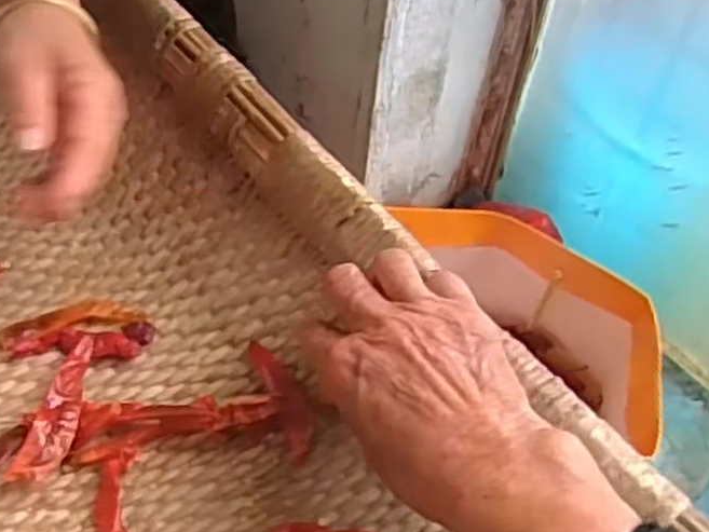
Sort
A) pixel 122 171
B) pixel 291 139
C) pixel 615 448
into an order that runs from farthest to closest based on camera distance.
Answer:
pixel 122 171
pixel 291 139
pixel 615 448

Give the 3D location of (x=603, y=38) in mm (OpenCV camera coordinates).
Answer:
(255, -234, 874)

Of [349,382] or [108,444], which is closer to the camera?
[349,382]

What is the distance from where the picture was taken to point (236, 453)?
1.395 ft

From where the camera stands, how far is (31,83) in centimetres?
40.7

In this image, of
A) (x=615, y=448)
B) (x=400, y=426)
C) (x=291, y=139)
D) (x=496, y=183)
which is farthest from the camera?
(x=496, y=183)

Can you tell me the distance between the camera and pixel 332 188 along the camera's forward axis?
0.455 metres

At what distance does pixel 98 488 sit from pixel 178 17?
0.299 m

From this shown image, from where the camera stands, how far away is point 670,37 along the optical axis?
2.692 feet

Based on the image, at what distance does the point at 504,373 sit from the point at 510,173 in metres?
0.737

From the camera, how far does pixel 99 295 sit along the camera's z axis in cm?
50.1

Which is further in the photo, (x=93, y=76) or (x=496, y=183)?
(x=496, y=183)

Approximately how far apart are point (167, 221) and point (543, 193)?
0.626 m

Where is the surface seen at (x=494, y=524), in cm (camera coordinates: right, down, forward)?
(5.0, 9.2, 30.1)

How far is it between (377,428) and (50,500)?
17.8cm

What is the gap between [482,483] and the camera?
1.015 ft

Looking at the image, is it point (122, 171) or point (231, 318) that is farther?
point (122, 171)

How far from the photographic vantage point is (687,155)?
2.864ft

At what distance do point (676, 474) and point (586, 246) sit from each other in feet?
0.909

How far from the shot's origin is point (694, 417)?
954mm

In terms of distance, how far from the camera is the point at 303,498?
40.8cm

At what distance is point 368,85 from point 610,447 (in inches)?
21.61

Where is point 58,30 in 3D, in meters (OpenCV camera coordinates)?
(-0.152, -0.121, 0.419)
